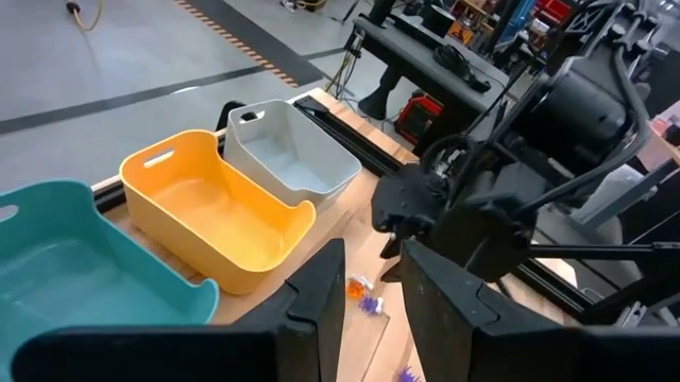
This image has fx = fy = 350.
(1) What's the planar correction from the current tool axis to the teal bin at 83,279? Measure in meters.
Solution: 0.269 meters to the left, 0.140 meters down.
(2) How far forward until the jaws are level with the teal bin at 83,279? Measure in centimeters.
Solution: ~19.2 centimeters.
